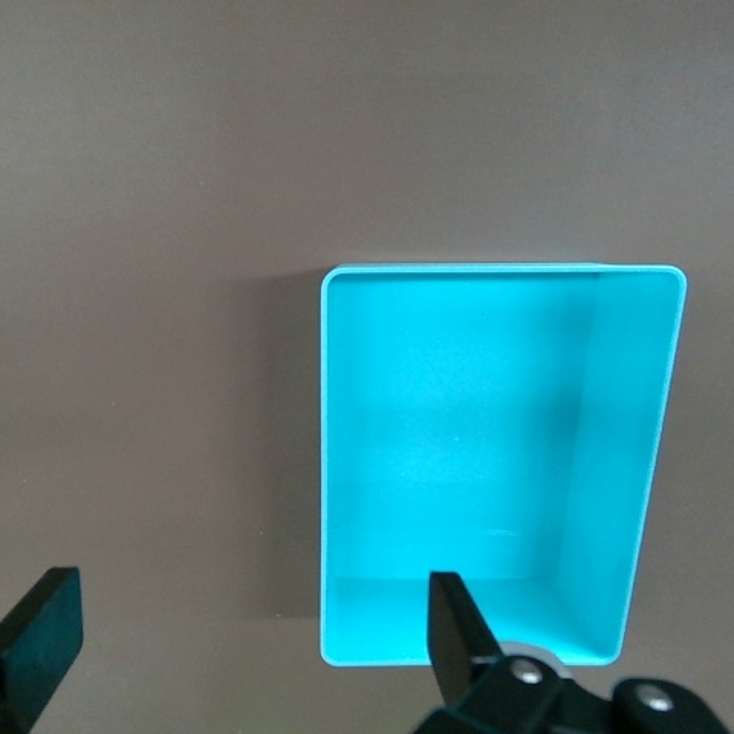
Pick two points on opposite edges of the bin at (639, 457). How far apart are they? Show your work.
Physical span: about 26.3 cm
Edges: (321, 465), (655, 465)
Span in the image = 655 - 321 = 334 px
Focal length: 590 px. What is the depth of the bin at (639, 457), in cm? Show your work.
Depth = focal length * physical span / span in the image = 590 * 26.3 / 334 = 46.5 cm
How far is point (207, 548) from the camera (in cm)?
56.0
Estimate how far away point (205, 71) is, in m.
0.452
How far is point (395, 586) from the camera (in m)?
0.559
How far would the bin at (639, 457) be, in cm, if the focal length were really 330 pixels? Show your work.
Depth = focal length * physical span / span in the image = 330 * 26.3 / 334 = 26.0 cm
